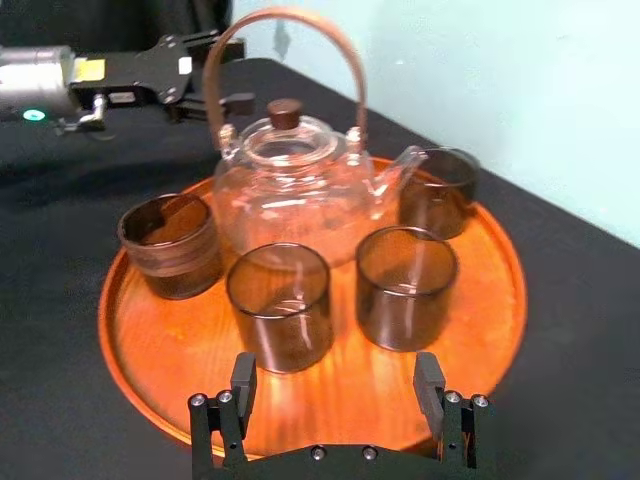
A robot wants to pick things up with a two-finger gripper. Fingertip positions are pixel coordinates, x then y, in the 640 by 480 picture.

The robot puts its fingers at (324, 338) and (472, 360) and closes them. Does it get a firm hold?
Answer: No

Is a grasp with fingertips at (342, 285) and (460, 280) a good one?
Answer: Yes

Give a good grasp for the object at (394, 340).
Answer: [[340, 281], [469, 298]]

